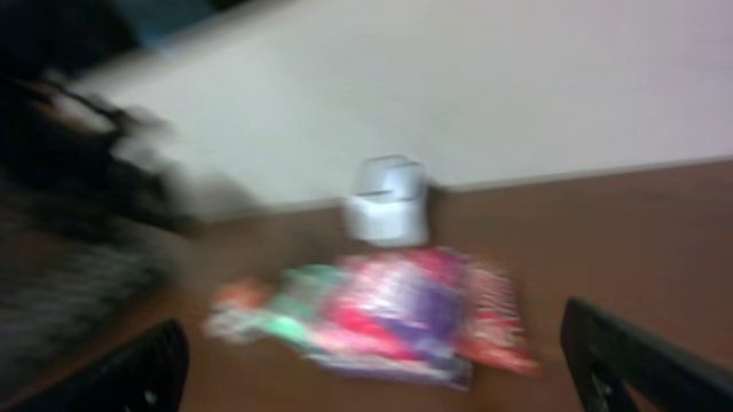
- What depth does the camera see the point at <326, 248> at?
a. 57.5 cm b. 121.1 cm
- a
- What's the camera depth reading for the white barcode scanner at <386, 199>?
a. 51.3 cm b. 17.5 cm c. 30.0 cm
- a
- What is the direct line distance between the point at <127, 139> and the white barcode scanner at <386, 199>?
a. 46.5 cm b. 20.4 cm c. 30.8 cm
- c
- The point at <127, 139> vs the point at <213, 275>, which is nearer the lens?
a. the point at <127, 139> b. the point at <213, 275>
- a
